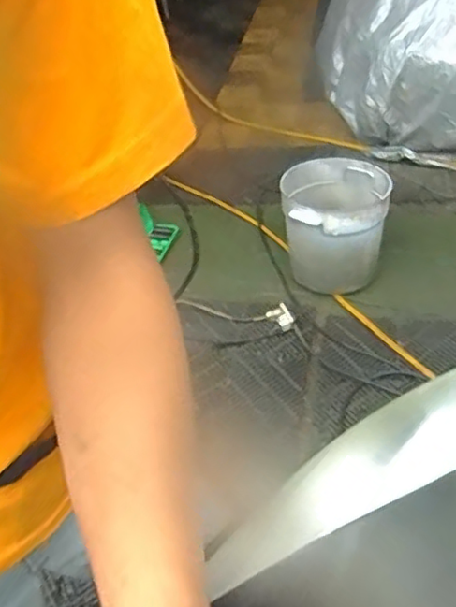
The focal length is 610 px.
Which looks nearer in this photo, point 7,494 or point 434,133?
point 7,494

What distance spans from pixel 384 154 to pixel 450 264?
61.5 cm

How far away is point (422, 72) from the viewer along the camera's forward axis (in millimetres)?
2014

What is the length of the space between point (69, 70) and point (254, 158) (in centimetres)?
231.5

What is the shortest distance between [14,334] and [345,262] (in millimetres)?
1423

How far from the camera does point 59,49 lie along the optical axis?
0.251 m

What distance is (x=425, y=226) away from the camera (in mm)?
2037

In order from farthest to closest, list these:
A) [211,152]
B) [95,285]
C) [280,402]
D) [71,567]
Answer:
[211,152] → [280,402] → [71,567] → [95,285]

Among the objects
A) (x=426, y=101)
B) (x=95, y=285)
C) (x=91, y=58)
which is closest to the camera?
(x=91, y=58)

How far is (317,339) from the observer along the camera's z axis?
170.6cm

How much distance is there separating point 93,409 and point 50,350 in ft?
0.151

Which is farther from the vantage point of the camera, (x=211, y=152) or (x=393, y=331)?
(x=211, y=152)

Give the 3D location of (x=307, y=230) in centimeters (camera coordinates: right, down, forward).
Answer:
(22.2, -20.5, 169.1)

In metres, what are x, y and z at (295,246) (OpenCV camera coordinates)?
(0.202, -0.172, 1.816)

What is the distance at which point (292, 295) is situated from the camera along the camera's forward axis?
1843mm

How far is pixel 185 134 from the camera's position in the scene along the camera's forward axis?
0.982 feet

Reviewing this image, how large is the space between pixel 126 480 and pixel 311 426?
1.280 meters

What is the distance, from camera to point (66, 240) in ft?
1.109

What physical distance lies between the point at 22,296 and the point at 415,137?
6.844ft

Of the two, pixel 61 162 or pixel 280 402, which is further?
pixel 280 402

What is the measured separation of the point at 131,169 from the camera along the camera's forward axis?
294 millimetres

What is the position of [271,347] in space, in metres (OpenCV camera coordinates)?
(0.120, 0.119, 1.696)

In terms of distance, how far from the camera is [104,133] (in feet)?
0.915
